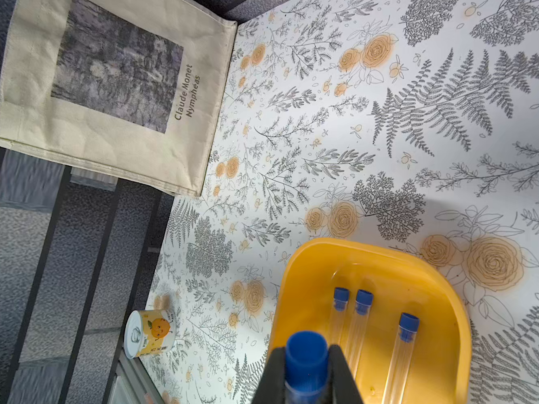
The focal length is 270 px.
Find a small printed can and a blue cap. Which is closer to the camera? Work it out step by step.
Small printed can: pixel (151, 325), depth ≈ 48.4 cm
Blue cap: pixel (305, 347), depth ≈ 8.7 cm
Comparison: 8.7 < 48.4
Closer to the camera: blue cap
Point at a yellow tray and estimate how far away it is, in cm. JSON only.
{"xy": [329, 263], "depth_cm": 28.3}
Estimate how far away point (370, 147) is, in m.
0.31
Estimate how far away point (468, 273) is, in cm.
22.5
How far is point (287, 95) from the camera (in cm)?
42.6
